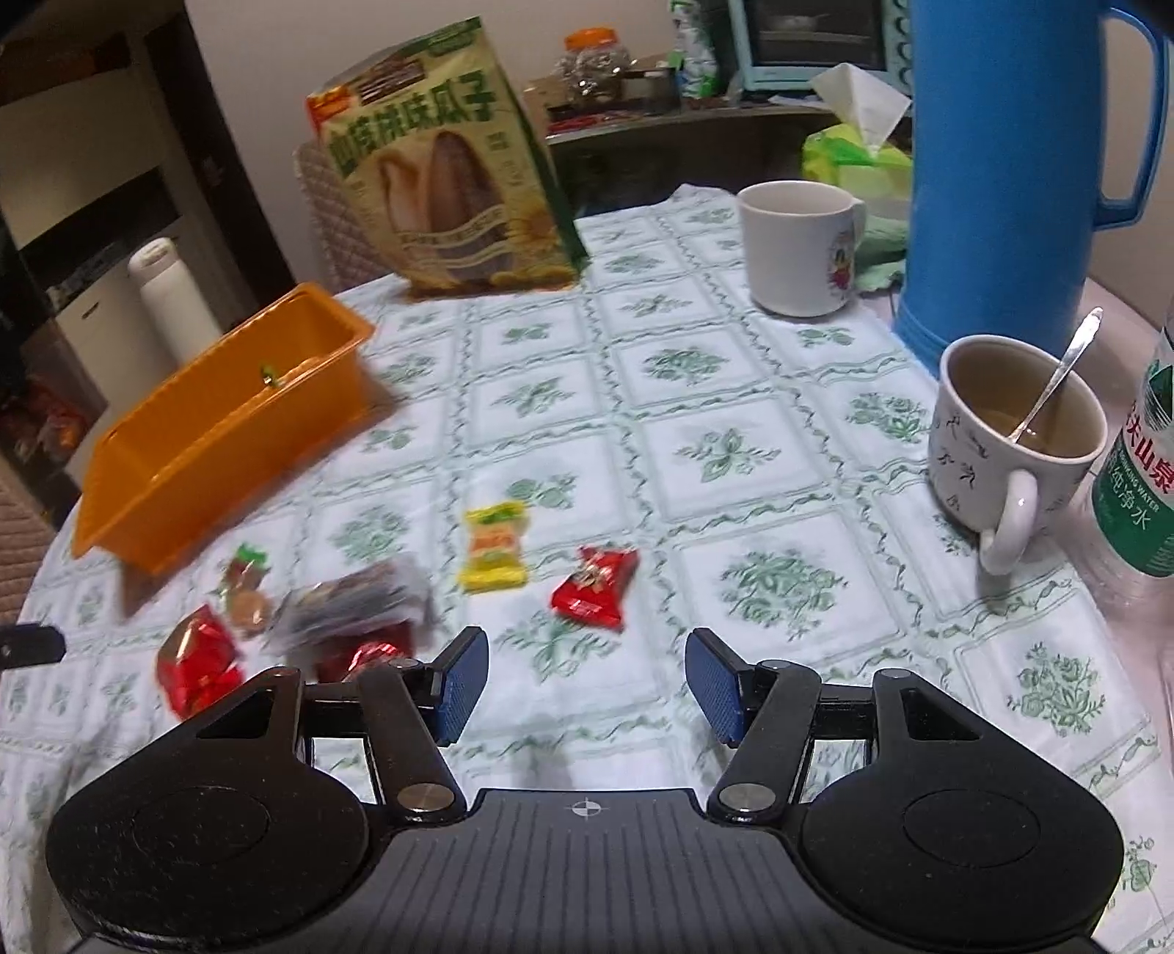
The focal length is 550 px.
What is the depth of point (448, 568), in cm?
26.8
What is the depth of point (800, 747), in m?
0.066
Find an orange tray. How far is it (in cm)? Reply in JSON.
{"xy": [202, 478], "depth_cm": 30.7}
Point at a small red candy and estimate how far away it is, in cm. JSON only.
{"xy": [588, 597], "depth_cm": 22.9}
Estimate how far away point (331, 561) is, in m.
0.288
